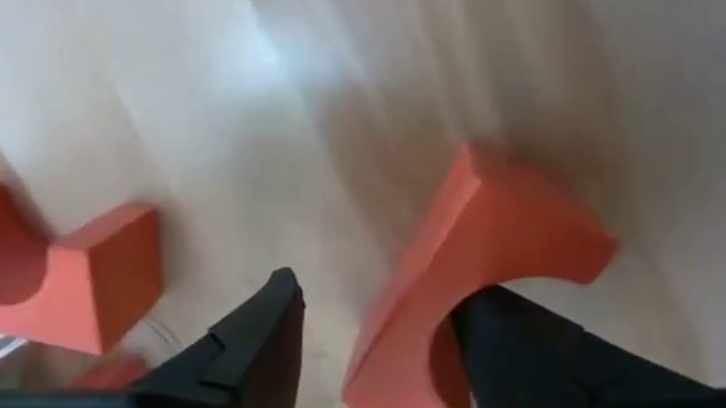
### what's the real distance the red arch at (469, 290) to the spot at (265, 119)
[cm]
About 6.2 cm

### Any idea how far the spot at (363, 110) is from the spot at (633, 137), in cm?
About 5.9 cm

### the camera and the red arch at (469, 290) less than 5 cm apart? Write 1 for yes and 0 for no.
0

### Am I right that the spot at (495, 162) is closer to the camera than the spot at (184, 229), or not? Write 1 for yes and 0 for no.
1

### Okay, the spot at (181, 371) versus the spot at (363, 110): which one's closer to the camera?
The spot at (181, 371)

### Estimate depth: the spot at (376, 82). [cm]
About 10.9 cm

### Find the depth of the spot at (633, 137). [cm]
About 10.7 cm

